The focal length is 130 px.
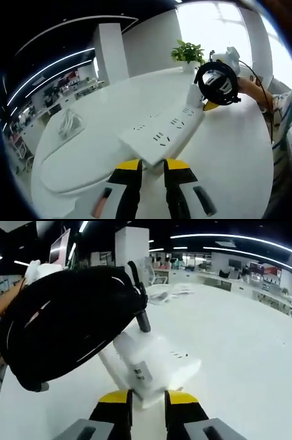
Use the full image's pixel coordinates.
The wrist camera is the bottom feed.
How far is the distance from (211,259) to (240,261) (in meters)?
1.107

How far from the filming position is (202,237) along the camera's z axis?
343.6 cm

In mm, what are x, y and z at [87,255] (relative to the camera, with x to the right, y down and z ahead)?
(-2316, -2982, 4029)

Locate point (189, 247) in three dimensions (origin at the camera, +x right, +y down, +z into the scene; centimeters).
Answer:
(161.4, -318.0, 391.3)

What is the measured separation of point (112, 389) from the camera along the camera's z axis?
5.41 inches

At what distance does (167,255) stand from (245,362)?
5.335 meters

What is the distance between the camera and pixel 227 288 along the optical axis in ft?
6.635

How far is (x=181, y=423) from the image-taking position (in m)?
0.062

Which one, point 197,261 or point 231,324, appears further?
point 197,261

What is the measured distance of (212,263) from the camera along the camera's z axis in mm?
3665

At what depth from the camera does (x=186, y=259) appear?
4187 mm

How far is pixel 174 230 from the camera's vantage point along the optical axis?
143.41 inches

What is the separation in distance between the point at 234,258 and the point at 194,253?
4.971ft

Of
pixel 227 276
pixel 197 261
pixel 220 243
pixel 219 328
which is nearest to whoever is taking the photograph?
pixel 219 328

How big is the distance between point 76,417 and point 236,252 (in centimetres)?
495.1

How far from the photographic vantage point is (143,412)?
0.361ft

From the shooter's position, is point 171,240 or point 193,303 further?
point 171,240
